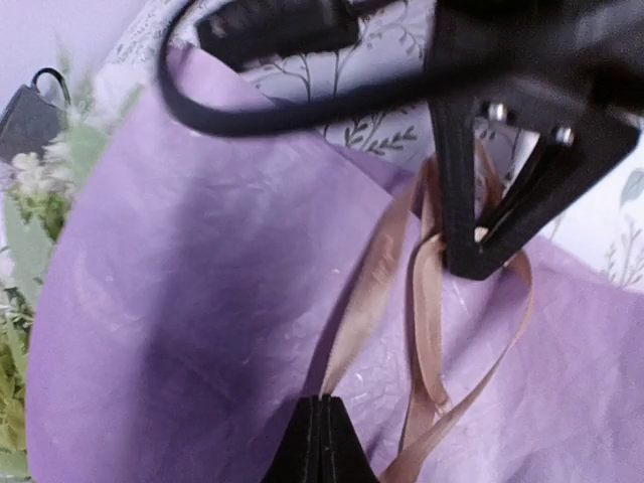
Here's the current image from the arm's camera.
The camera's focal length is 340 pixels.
Estimate the true distance between the surface at column 351, row 305 and the surface at column 336, row 204. 3.3 cm
From this vantage point, how far off is the surface at column 278, row 429? 9.8 cm
Could you estimate how far the surface at column 502, row 293 is from the camera? 11.7 cm
Compute the depth of the surface at column 611, row 275 in camera coordinates. 10.6 cm
How far off is the surface at column 336, row 204 from whoever took this picture? 11.1 cm
Checking: how far is the surface at column 278, row 429 from the surface at column 611, row 275? 14.2 cm
Find the depth of the surface at column 536, row 307. 10.8 cm
Between the surface at column 502, row 293 and the surface at column 282, row 423, how far is it? 9.2 cm
